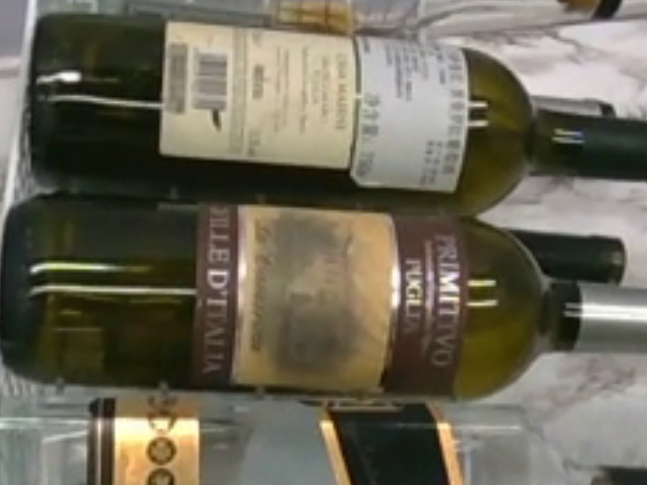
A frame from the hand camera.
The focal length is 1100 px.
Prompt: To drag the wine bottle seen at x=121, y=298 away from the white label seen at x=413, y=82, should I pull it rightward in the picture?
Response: no

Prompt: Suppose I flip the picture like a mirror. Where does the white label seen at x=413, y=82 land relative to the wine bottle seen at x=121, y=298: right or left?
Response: left

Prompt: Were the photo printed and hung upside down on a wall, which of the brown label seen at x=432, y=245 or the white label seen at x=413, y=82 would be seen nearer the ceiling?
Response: the brown label

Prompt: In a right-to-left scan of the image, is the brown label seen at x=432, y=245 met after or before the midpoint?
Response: before

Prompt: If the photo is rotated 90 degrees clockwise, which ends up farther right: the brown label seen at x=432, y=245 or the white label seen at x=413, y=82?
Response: the white label

